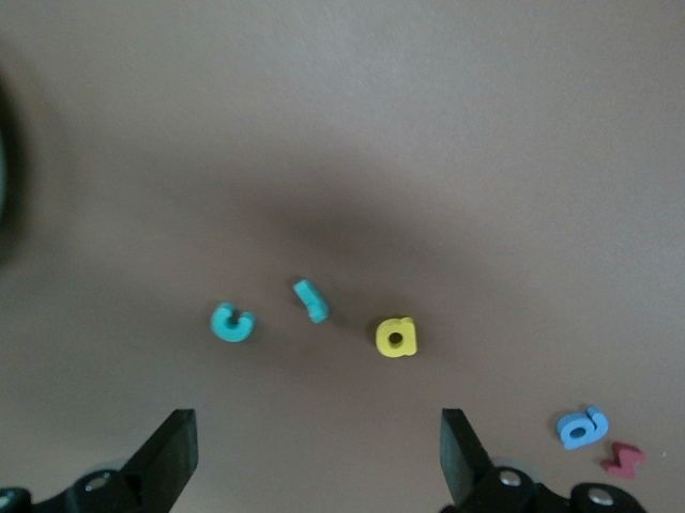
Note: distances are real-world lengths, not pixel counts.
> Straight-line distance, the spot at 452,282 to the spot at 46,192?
About 0.250 m
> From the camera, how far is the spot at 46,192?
About 0.243 m
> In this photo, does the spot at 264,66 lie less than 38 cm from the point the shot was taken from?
Yep
